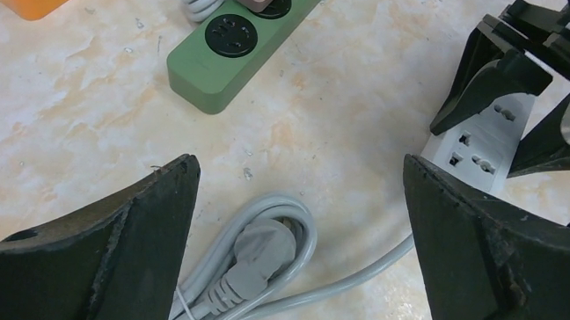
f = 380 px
Input: Trading the positions of the white power strip at (473, 150) and the olive-green power strip at (224, 51), which of them, the olive-green power strip at (224, 51) or the white power strip at (473, 150), moves to the right?
Output: the olive-green power strip
Input: Is nudging the white power strip at (473, 150) to the left in the camera frame the way to close the gap between it and the gripper?
Output: yes
